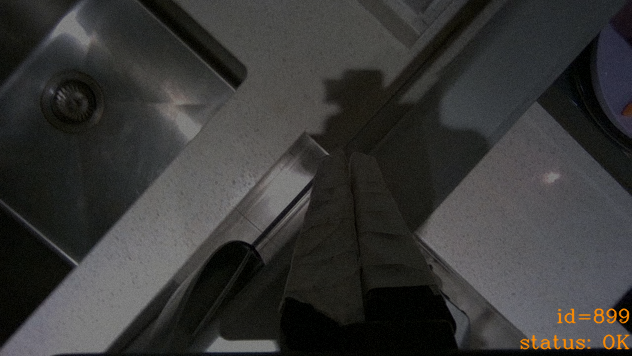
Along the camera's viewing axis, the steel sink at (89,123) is 443 millimetres out.
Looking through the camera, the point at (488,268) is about 430 millimetres away.
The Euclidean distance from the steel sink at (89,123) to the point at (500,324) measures 629 millimetres.
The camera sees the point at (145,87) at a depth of 438 millimetres.
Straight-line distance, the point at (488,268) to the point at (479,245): 33 millimetres.
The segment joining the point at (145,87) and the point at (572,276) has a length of 636 millimetres.
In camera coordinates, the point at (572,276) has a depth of 432 millimetres.
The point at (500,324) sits 435 millimetres from the camera.
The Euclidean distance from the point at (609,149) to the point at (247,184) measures 465 millimetres.
